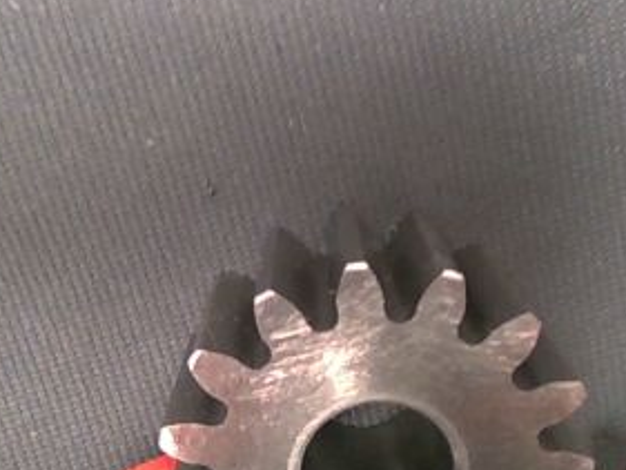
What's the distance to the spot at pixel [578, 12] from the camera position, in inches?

About 3.8 in

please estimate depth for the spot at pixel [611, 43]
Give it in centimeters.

About 9.7 cm

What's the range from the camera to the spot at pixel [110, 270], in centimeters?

About 10.1 cm

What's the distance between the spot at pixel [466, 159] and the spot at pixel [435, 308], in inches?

About 1.2 in

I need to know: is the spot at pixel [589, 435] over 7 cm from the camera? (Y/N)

Y

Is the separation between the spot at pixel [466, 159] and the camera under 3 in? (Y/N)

N

